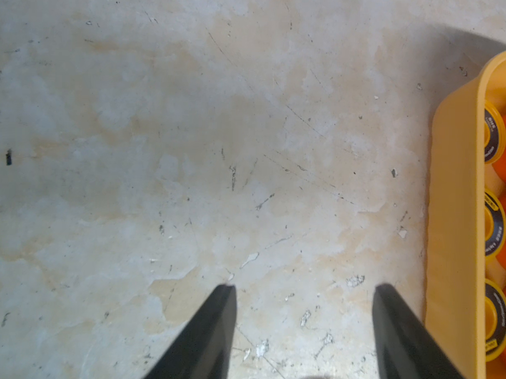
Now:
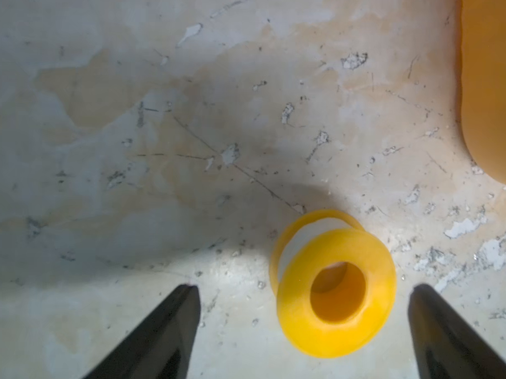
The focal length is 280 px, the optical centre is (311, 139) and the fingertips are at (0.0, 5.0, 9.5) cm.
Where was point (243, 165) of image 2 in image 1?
[270, 358]
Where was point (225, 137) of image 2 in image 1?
[261, 334]
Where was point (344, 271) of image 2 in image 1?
out of view
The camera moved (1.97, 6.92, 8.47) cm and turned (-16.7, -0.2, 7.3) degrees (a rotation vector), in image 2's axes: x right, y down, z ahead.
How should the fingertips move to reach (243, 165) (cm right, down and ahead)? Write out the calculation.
In image 1: (270, 358)
Lens distortion: small, but non-square pixels can throw off triangulation
Estimated depth: about 13.6 cm
Right of the camera = (x - centre x) * depth / focal length = (243 - 311) * 13.6 / 280 = -3.3 cm
Down from the camera = (y - centre y) * depth / focal length = (165 - 139) * 13.6 / 280 = 1.3 cm
Offset = (right, down, depth) - fingertips = (-3.3, 1.3, 13.6) - (0.0, 5.0, 9.5) = (-3.3, -3.7, 4.1) cm
Between the fingers? no
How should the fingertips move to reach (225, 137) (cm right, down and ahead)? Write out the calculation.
In image 1: (261, 334)
Lens distortion: small, but non-square pixels can throw off triangulation
Estimated depth: about 13.3 cm
Right of the camera = (x - centre x) * depth / focal length = (225 - 311) * 13.3 / 280 = -4.1 cm
Down from the camera = (y - centre y) * depth / focal length = (137 - 139) * 13.3 / 280 = -0.1 cm
Offset = (right, down, depth) - fingertips = (-4.1, -0.1, 13.3) - (0.0, 5.0, 9.5) = (-4.1, -5.1, 3.8) cm
Between the fingers? no
